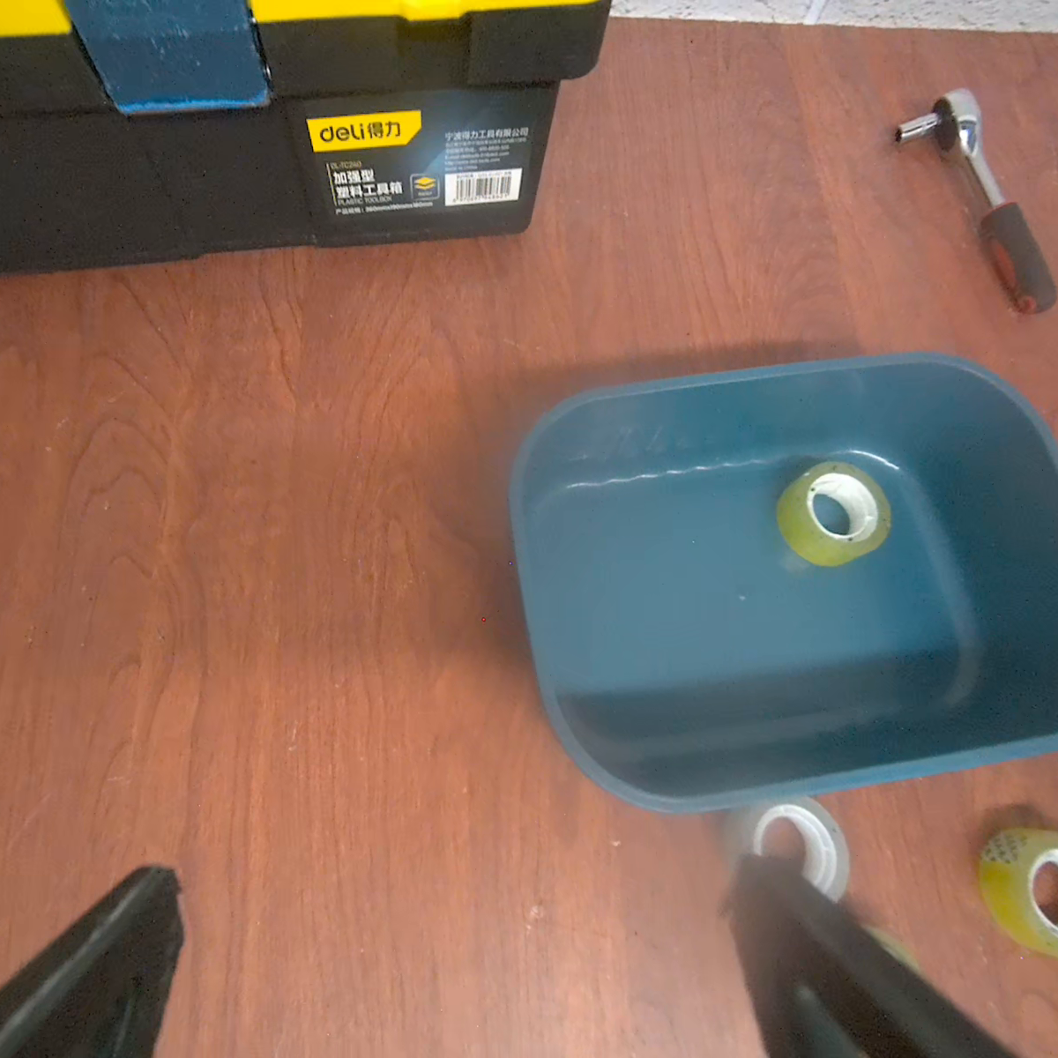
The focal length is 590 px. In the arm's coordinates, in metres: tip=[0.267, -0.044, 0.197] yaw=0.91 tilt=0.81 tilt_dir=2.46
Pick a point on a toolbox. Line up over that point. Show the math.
Toolbox: at (78, 134)
Going straight down, the gripper lands at: (454, 807)
Error right in the image ≈ -0.173 m
Error up in the image ≈ 0.272 m
Image right, in the arm's axes = (cos(yaw), sin(yaw)) = (cos(0.91), sin(0.91)) = (0.614, 0.790)
Image up, in the arm's axes = (-sin(yaw), cos(yaw)) = (-0.790, 0.614)
Move = error right × image right + error up × image up = -0.173 × (0.614, 0.790) + 0.272 × (-0.790, 0.614) = (-0.321, 0.030) m
Goal = tip + move = (0.267, -0.044) + (-0.321, 0.030) = (-0.054, -0.014) m
Length of the move = √((-0.321)² + 0.030²) = 0.322 m
Lined up before moving (within 0.02 m)? 0.322 ≥ 0.02, so no
